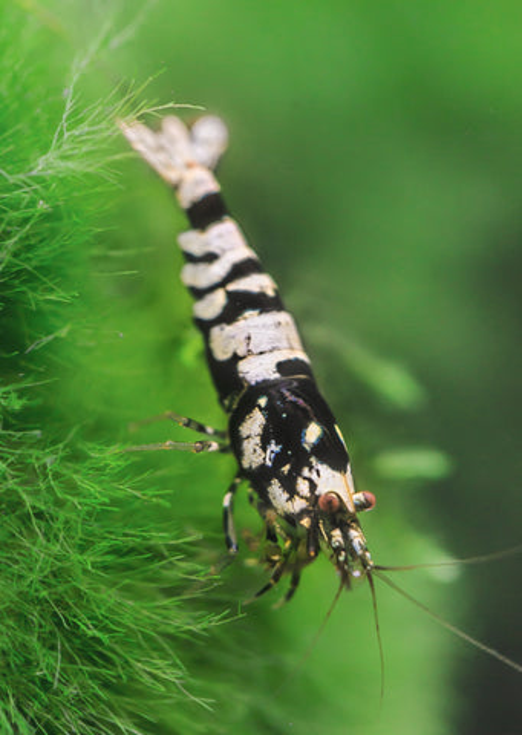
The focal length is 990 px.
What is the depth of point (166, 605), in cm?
4.1
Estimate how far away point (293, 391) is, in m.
0.045
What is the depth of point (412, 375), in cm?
4.9
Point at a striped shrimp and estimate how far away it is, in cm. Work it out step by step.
Pixel: (259, 374)
Opposite edges: (172, 117), (346, 585)
Size in pixels = sqrt((346 - 172)^2 + (585 - 117)^2) = 499 px
Real size: about 2.3 cm
Distance from the camera = focal length * real size / size in pixels = 990 * 2.3 / 499 = 4.6 cm
